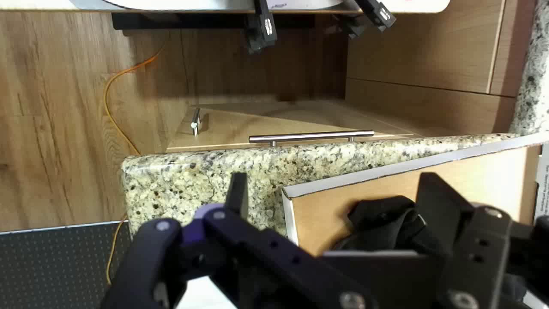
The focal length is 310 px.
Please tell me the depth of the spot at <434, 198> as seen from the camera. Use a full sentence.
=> Along the camera's viewing axis, the spot at <434, 198> is 0.144m out.
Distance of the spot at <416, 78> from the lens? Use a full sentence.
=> Relative to the camera, the spot at <416, 78> sits at a depth of 0.763m.
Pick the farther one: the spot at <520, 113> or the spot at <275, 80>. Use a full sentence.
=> Of the pair the spot at <520, 113> and the spot at <275, 80>, the one farther out is the spot at <275, 80>.
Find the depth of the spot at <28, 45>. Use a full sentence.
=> The range from the camera to the spot at <28, 45> is 1.013m.
